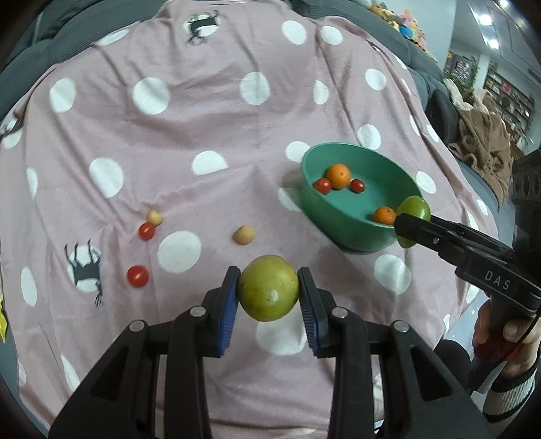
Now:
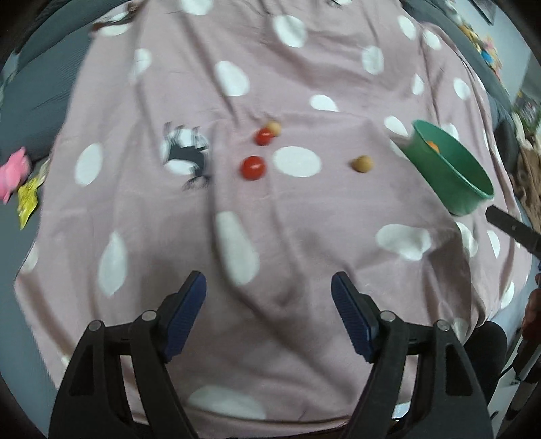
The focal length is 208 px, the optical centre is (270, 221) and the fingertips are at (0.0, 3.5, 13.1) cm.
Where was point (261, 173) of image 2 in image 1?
[146, 279]
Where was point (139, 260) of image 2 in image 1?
[82, 374]
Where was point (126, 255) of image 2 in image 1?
[74, 372]
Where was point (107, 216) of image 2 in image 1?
[54, 336]
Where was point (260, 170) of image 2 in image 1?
[144, 277]
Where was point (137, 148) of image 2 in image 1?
[52, 274]
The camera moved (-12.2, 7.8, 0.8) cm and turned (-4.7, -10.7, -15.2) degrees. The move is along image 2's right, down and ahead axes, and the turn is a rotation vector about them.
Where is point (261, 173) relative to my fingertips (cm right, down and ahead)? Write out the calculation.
In image 1: (146, 279)
Lens distortion: too large to triangulate
Depth ≈ 25.6 cm
Right of the camera = (x - centre x) × depth / focal length = (261 - 270) × 25.6 / 208 = -1.1 cm
Down from the camera = (y - centre y) × depth / focal length = (173 - 221) × 25.6 / 208 = -5.9 cm
Offset = (right, down, depth) - fingertips = (-1.1, -5.9, 25.6) - (0.0, 3.5, 13.1) = (-1.1, -9.4, 12.5) cm
Would the fingertips close on that exact spot? no
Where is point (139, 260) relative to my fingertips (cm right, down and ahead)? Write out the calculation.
In image 1: (82, 374)
Lens distortion: too large to triangulate
Depth ≈ 18.0 cm
Right of the camera ≈ -13.4 cm
Down from the camera ≈ 4.0 cm
Offset = (right, down, depth) - fingertips = (-13.4, 4.0, 18.0) - (0.0, 3.5, 13.1) = (-13.4, 0.5, 4.9) cm
Would the fingertips close on that exact spot? no
